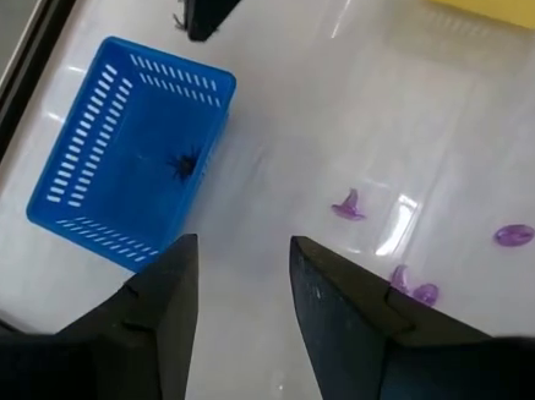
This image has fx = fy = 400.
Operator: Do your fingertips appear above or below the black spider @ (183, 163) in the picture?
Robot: In the picture, the fingertips are below the black spider @ (183, 163).
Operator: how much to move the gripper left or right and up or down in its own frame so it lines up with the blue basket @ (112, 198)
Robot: Go 94mm left and 73mm down.
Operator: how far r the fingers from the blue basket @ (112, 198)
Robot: 248mm away.
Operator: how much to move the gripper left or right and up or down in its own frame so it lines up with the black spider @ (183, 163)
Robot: It's 33mm left and 41mm down.
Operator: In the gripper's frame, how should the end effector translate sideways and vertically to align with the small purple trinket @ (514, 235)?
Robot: Move the gripper 203mm right and 72mm down.
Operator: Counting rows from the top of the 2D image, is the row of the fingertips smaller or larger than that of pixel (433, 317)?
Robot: The row number is smaller for the fingertips.
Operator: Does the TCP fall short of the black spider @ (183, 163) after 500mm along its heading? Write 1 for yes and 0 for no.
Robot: 0
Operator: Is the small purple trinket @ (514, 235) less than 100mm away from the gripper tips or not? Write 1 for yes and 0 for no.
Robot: 0
